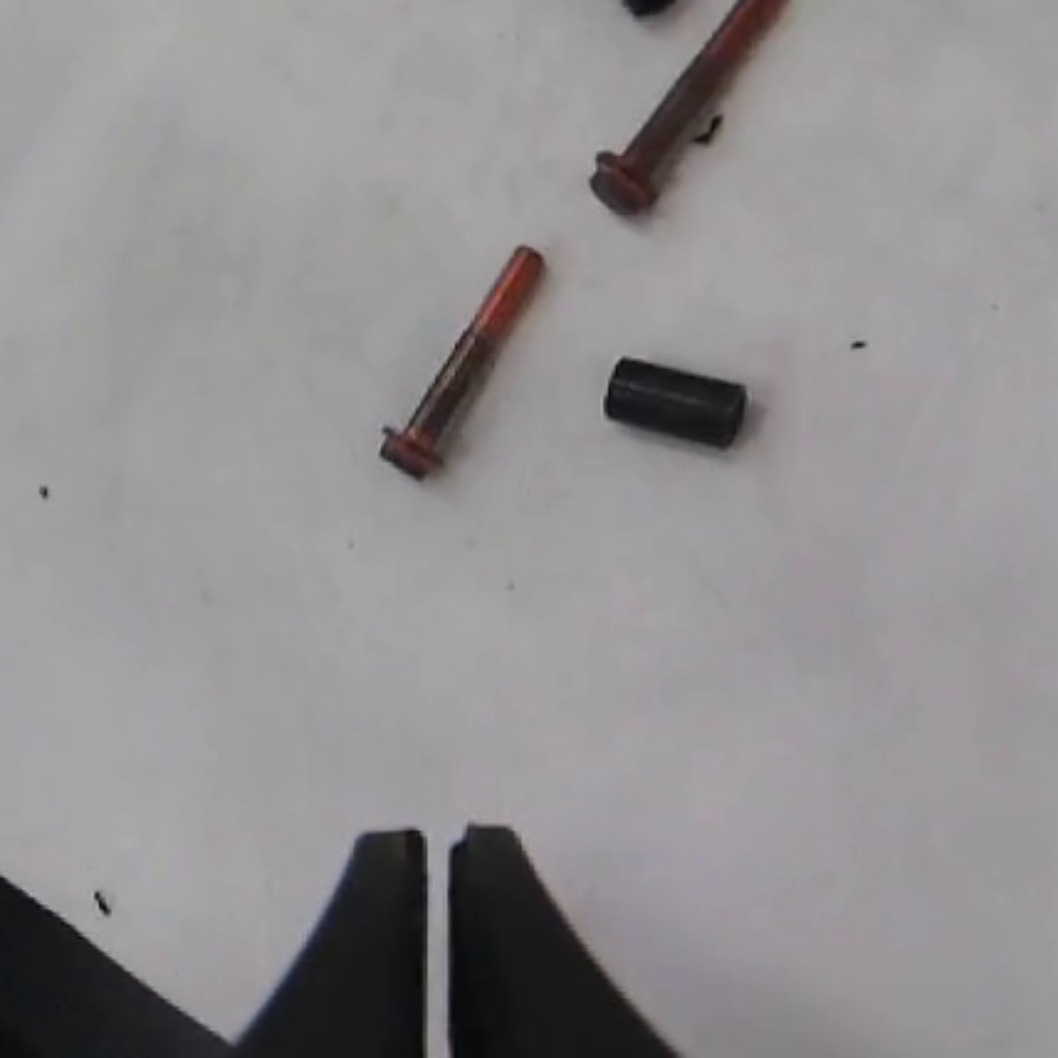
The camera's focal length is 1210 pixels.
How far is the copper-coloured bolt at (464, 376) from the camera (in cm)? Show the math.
Real size ≈ 7.3 cm
Opposite edges: (399, 466), (544, 266)
Apparent size = √((544 − 399)² + (466 − 266)²) = 247 px
Depth = focal length × real size / apparent size = 1210 × 7.3 / 247 = 35.8 cm
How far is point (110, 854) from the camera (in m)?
0.394
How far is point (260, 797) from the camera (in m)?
0.377
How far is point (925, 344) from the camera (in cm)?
32.0
